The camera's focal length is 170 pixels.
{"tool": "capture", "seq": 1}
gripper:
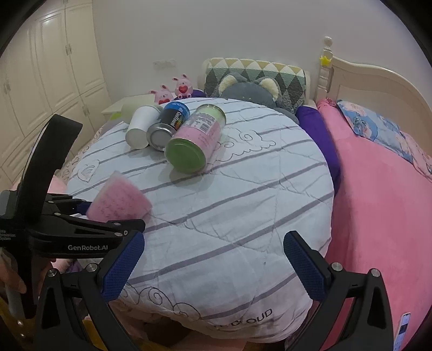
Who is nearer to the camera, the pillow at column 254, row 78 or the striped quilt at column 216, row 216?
The striped quilt
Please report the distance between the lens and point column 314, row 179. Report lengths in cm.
23.1 centimetres
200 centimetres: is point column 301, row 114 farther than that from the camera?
No
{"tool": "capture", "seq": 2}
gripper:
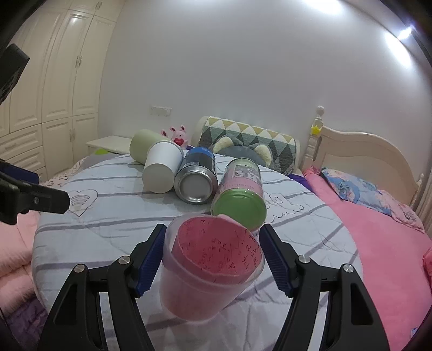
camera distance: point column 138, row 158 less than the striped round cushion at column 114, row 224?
No
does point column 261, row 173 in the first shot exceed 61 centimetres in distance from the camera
No
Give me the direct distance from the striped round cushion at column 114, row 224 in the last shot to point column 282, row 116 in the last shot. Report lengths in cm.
123.7 centimetres
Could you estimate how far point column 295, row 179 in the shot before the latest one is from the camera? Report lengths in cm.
23.4 centimetres
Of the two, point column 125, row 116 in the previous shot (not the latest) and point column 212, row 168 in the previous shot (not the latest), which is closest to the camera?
Point column 212, row 168 in the previous shot (not the latest)
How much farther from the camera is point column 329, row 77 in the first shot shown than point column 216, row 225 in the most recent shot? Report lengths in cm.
62.7 centimetres
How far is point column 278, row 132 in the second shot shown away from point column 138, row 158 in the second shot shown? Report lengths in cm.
108.8 centimetres
